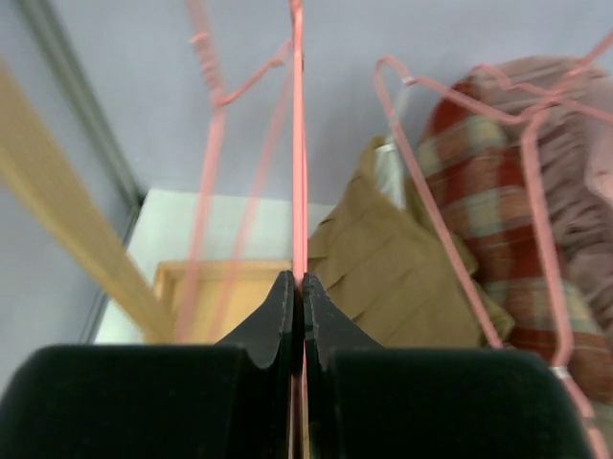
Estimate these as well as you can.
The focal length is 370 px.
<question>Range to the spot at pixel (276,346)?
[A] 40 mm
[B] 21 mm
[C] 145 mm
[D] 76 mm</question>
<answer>[D]</answer>
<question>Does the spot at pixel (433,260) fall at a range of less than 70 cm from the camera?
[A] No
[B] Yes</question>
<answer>[B]</answer>
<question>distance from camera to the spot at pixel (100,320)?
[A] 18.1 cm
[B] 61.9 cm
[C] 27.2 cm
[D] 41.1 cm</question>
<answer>[B]</answer>
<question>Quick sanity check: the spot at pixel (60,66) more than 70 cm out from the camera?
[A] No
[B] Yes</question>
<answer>[A]</answer>
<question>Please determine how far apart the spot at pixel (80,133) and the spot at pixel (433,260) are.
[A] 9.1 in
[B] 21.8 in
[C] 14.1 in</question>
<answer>[B]</answer>
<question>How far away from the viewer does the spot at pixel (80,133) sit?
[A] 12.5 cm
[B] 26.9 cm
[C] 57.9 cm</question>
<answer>[C]</answer>
